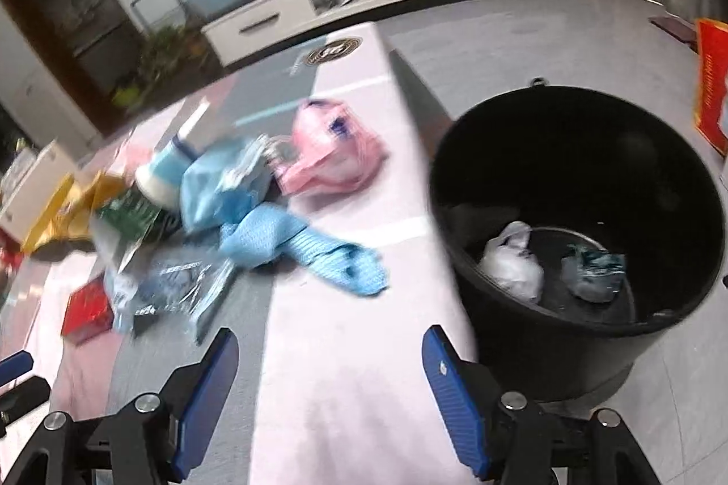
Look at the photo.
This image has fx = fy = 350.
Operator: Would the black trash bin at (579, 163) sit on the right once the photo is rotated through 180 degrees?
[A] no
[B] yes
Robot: A
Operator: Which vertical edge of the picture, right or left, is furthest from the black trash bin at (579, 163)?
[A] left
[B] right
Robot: A
